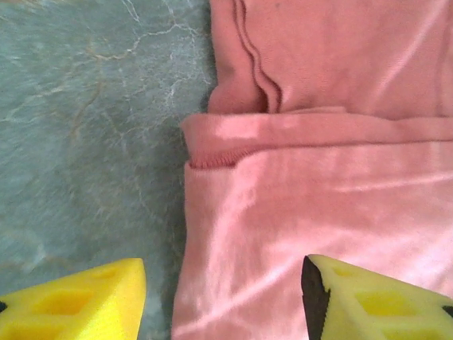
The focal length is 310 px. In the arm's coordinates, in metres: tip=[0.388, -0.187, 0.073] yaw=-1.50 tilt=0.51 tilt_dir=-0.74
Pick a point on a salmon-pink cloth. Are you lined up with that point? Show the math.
Salmon-pink cloth: pixel (333, 147)
Going straight down, the gripper lands at: (190, 233)
Offset right in the picture: about 0.066 m
Offset up in the picture: about 0.032 m
Picture right, in the arm's axes = (cos(yaw), sin(yaw)) = (cos(-1.50), sin(-1.50)) = (0.071, -0.997)
Picture up, in the arm's axes = (-sin(yaw), cos(yaw)) = (0.997, 0.071)
Move = offset right * picture right + offset up * picture up = 0.066 * (0.071, -0.997) + 0.032 * (0.997, 0.071) = (0.037, -0.064) m
Goal = tip + move = (0.388, -0.187) + (0.037, -0.064) = (0.425, -0.251) m
Distance to move = sqrt(0.037^2 + (-0.064)^2) = 0.074 m
Lined up (within 0.02 m)? 0.074 >= 0.02, so no
